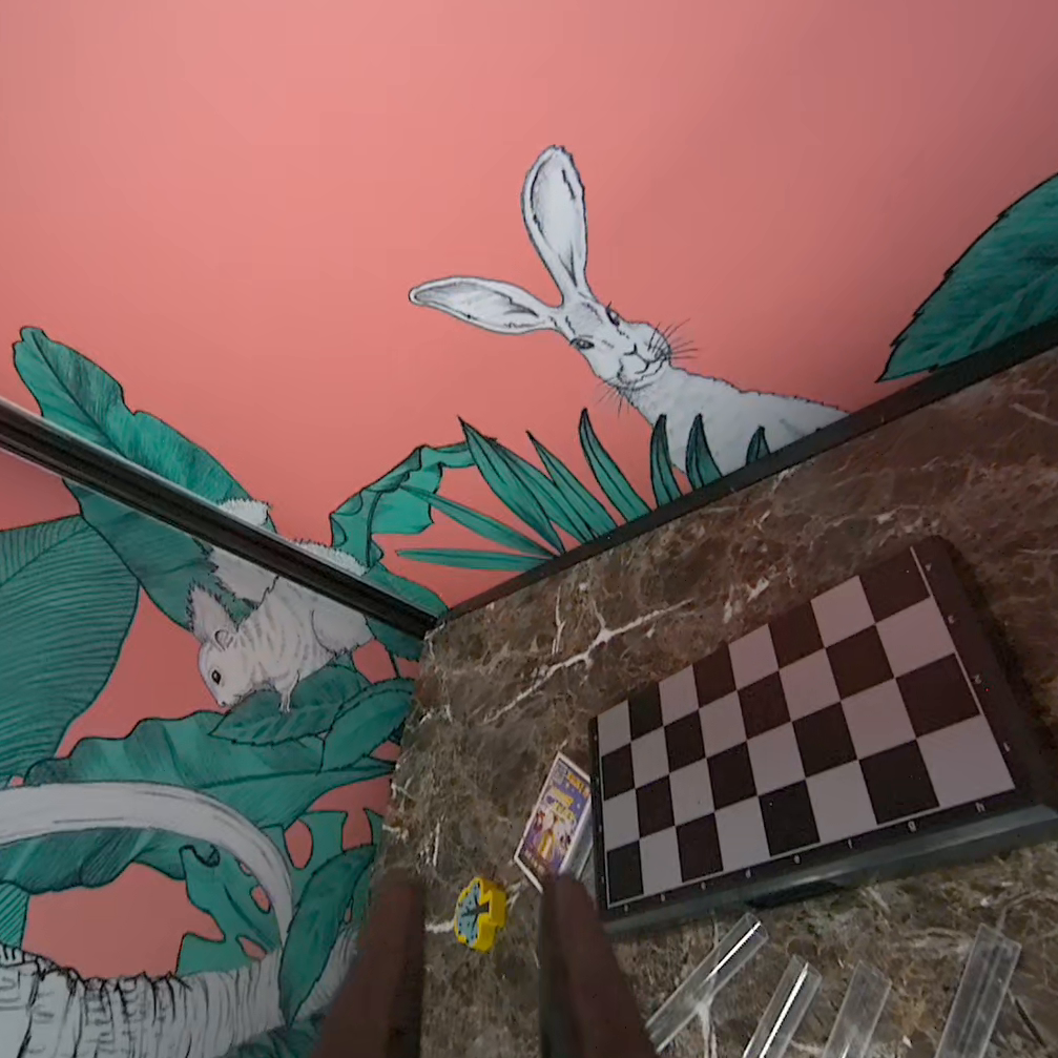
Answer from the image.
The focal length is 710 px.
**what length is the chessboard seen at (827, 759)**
26.9 cm

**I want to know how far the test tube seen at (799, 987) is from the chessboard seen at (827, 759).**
11.2 cm

